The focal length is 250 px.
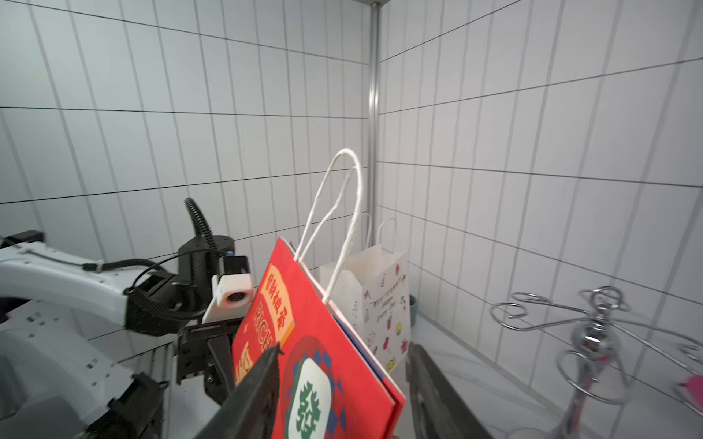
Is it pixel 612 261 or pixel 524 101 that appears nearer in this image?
pixel 612 261

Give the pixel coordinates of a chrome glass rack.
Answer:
[593,334]

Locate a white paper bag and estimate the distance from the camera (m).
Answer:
(376,300), 0.516 m

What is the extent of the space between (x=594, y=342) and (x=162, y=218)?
2.803 feet

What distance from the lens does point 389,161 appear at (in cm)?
86.5

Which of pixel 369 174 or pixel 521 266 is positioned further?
pixel 369 174

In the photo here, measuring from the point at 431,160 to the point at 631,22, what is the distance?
1.328ft

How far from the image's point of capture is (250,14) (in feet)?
2.05

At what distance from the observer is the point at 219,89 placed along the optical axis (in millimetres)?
625

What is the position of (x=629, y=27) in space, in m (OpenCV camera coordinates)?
(0.440, -0.273, 0.375)

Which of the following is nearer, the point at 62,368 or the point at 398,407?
the point at 398,407

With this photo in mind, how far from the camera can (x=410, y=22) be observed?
0.70 meters

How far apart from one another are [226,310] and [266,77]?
612 millimetres

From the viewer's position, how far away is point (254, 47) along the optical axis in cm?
64.4

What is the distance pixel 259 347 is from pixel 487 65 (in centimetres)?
67.5

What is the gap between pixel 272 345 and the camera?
175 millimetres

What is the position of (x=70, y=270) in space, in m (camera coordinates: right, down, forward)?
(-0.358, 0.063, 0.325)

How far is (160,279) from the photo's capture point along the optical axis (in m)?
0.36

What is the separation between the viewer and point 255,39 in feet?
2.11
